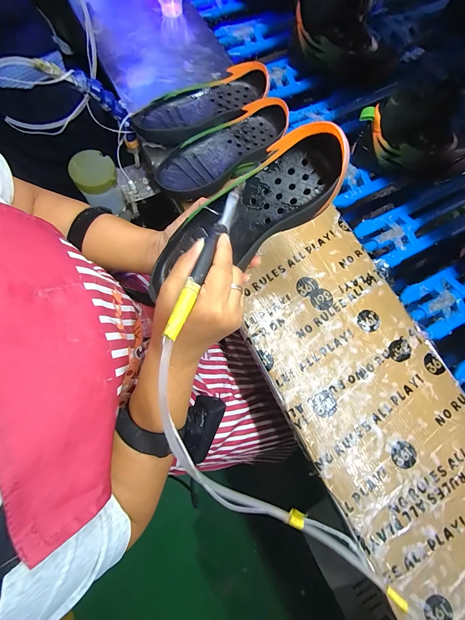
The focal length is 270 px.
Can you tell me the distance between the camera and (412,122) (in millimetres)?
422

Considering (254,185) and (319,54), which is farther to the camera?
(319,54)

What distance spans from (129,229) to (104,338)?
0.18 metres

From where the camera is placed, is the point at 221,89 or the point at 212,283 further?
the point at 221,89

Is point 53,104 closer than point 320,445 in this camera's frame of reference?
No

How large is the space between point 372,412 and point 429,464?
9.4 centimetres

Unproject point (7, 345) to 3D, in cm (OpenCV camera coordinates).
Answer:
(-14.9, 2.3, 17.5)

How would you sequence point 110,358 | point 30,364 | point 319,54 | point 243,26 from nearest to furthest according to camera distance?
point 30,364 < point 110,358 < point 319,54 < point 243,26

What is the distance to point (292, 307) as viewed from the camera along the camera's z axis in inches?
15.90

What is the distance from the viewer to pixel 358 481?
0.34 meters

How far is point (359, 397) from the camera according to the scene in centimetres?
37.1

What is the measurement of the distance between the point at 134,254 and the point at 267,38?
643 mm

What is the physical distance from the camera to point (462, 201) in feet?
1.65

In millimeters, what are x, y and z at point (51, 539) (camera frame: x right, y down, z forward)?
(-116, 147, 170)

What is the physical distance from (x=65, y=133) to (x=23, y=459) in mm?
803

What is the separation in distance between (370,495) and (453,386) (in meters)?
0.19

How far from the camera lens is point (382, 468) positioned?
0.35 metres

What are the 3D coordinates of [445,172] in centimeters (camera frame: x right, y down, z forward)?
(41.0, -26.4, 51.0)

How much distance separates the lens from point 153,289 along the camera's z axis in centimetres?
30.4

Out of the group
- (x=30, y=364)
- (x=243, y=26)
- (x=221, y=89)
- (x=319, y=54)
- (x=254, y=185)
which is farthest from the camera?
(x=243, y=26)

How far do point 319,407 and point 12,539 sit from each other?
0.33 metres

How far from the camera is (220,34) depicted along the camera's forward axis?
60.8 centimetres

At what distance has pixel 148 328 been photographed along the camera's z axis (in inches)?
14.26
